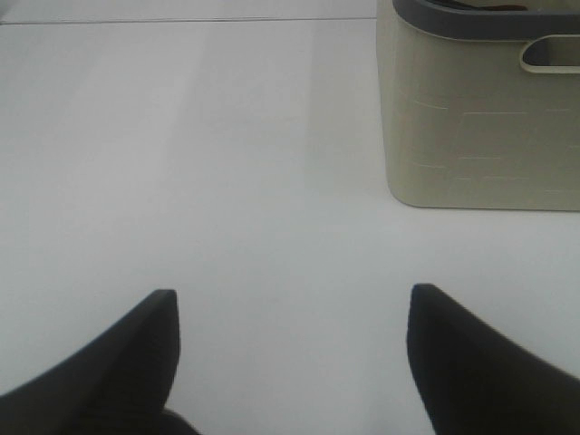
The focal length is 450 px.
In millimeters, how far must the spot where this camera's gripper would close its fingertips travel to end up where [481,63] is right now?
259

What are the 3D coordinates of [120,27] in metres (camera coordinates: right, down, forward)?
(-0.255, -0.263, 0.690)

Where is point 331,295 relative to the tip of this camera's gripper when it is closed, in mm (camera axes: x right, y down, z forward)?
(35, 50, 271)

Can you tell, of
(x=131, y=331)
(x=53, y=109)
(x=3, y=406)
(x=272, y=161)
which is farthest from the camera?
(x=53, y=109)

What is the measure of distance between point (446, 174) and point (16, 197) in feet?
1.420

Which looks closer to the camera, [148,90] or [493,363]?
[493,363]

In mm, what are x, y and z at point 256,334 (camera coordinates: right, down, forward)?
(-28, 109, 372)

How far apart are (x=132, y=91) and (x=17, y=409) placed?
0.575 metres

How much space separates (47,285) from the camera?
16.18 inches

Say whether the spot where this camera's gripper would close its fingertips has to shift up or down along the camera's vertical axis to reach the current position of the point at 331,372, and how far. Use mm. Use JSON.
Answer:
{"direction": "down", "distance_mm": 100}

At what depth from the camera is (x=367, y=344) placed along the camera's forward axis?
1.189 ft

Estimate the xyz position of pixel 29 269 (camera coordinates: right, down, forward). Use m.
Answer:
(-0.241, 0.063, 0.423)

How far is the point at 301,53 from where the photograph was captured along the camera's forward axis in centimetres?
62.8

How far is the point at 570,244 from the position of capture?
1.352 ft

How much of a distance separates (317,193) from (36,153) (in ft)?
1.068

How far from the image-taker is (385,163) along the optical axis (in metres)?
0.458

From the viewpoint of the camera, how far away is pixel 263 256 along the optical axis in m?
0.420

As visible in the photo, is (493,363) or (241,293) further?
(241,293)

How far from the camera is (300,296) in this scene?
0.392 metres

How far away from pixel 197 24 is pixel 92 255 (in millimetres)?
412

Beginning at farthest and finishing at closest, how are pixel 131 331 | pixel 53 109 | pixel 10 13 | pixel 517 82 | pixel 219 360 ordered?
pixel 10 13, pixel 53 109, pixel 219 360, pixel 517 82, pixel 131 331

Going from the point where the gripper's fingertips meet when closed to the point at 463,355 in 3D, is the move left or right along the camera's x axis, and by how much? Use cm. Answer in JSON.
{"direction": "right", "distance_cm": 3.4}

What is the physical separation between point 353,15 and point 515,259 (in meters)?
0.446

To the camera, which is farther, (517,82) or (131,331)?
(517,82)

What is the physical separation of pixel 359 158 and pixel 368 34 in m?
0.247

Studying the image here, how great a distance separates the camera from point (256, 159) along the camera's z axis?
50.2 cm

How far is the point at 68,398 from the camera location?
7.0cm
